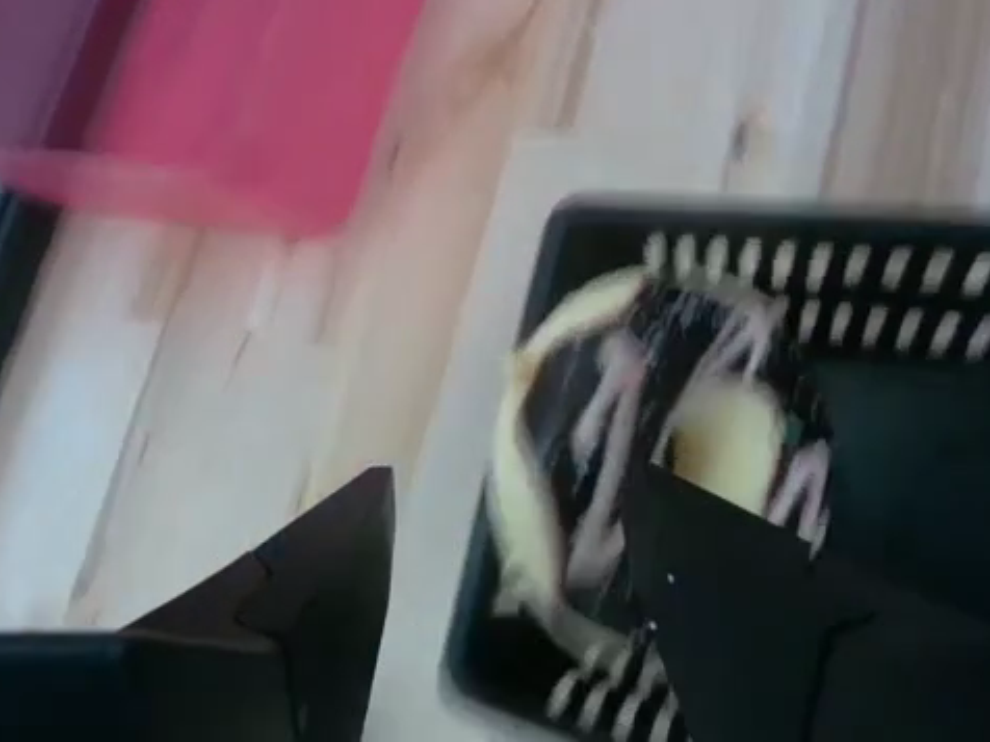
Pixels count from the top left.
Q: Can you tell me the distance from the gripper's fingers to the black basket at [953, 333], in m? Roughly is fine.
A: ~0.11 meters
